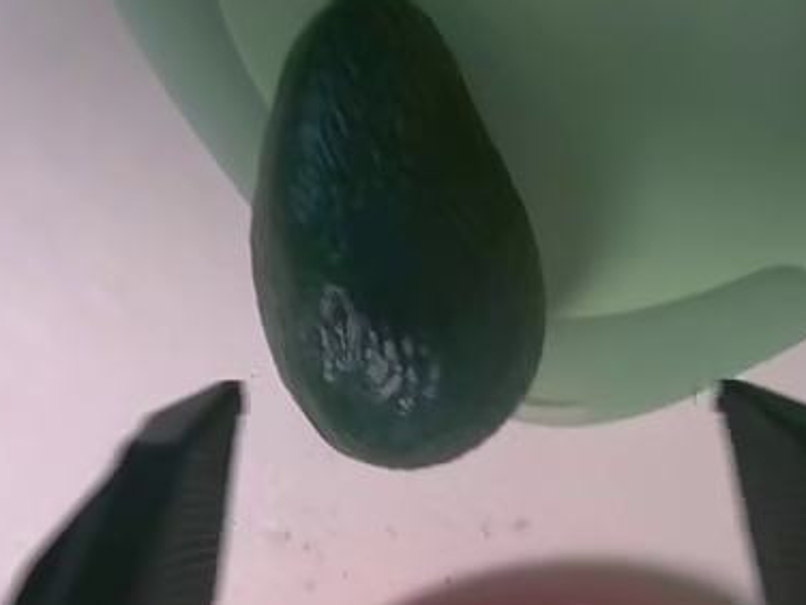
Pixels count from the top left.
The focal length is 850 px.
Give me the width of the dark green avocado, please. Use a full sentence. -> Width-wise, the dark green avocado comes in at 53 mm.
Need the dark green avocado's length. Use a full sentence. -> Along its longest axis, the dark green avocado measures 88 mm.
